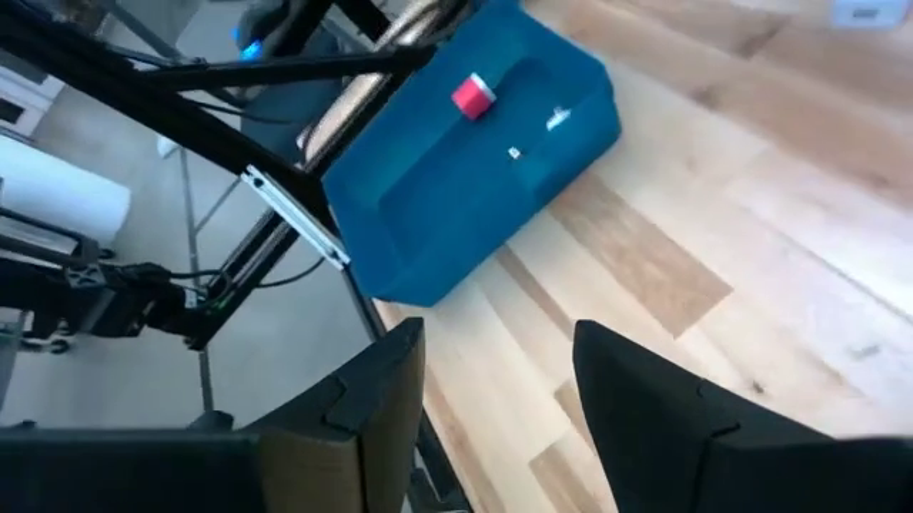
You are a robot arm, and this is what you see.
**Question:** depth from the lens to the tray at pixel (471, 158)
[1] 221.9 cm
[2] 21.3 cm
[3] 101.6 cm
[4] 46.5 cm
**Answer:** [4] 46.5 cm

